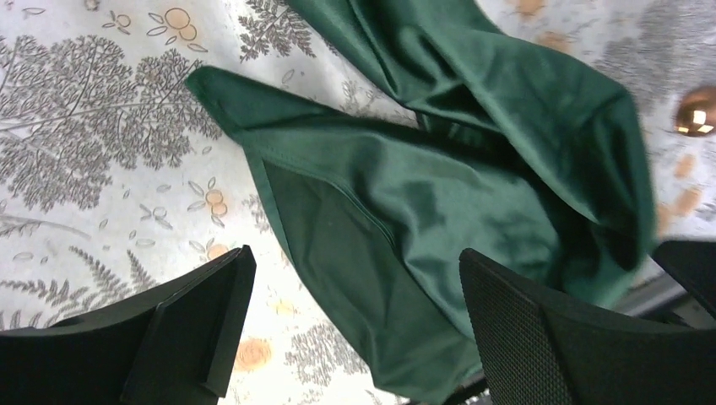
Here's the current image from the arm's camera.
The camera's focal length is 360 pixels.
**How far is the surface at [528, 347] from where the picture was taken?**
I'd say 8.8 centimeters.

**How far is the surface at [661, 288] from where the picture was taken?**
I'd say 36.4 centimeters.

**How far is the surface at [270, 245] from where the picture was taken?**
I'd say 23.4 centimeters.

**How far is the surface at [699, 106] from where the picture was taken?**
I'd say 29.8 centimeters.

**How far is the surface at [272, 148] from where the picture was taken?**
I'd say 18.3 centimeters.

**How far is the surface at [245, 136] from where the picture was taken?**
I'd say 17.7 centimeters.

